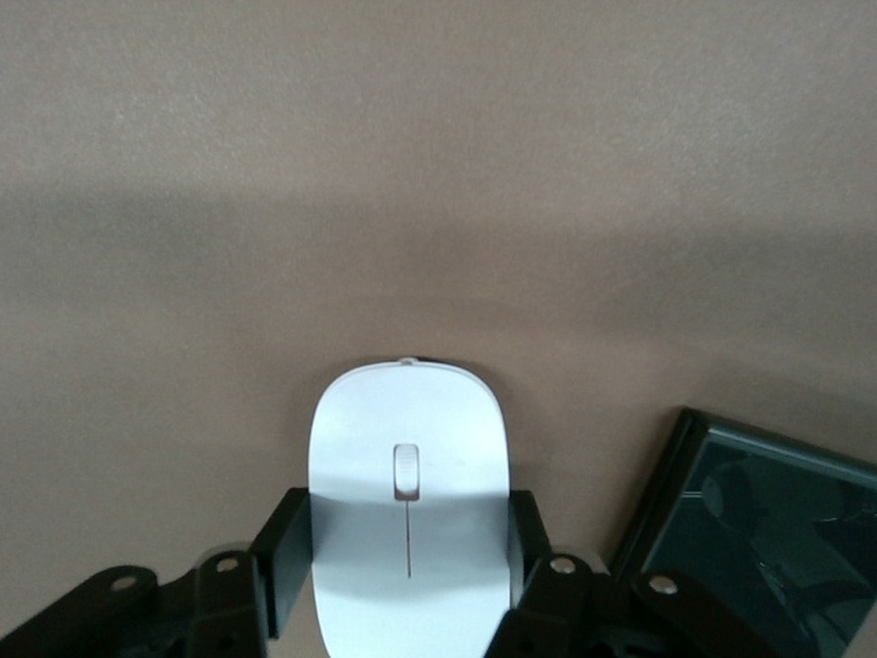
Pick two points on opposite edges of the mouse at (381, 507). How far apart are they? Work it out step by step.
True span: about 5.4 cm
Endpoints: (312, 509), (507, 506)
Span in the image = sqrt((507 - 312)^2 + (509 - 506)^2) = 195 px
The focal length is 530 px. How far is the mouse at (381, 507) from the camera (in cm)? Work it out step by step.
Depth = focal length * true span / span in the image = 530 * 5.4 / 195 = 14.7 cm
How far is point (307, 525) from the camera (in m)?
0.149
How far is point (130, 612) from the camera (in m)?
0.100
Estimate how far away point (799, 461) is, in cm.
14.9
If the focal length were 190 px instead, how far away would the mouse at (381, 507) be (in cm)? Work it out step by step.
Depth = focal length * true span / span in the image = 190 * 5.4 / 195 = 5.3 cm
